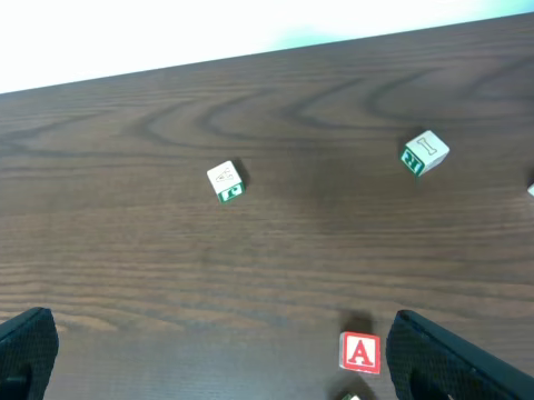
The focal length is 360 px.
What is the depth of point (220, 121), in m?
0.459
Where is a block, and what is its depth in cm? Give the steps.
Position in the image: (362, 352)
Endpoints: (360, 333), (360, 371)
Span in the image = 371 − 333 = 38 px
Actual span ≈ 3.0 cm
Depth = focal length × actual span / span in the image = 360 × 3.0 / 38 = 28.4 cm
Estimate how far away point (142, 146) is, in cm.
46.9
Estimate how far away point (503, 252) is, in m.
0.341
